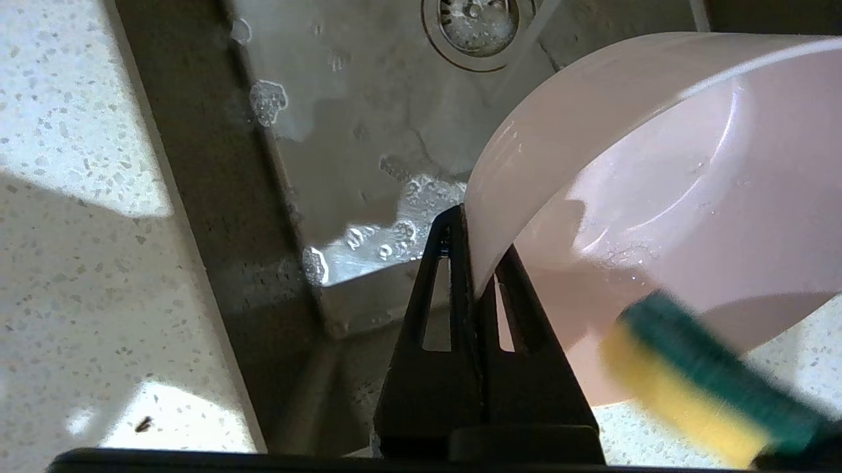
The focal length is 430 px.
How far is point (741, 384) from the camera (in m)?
0.113
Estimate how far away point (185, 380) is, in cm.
19.6
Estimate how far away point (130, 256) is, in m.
0.192
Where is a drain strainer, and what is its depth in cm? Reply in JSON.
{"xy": [472, 25], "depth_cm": 43.9}
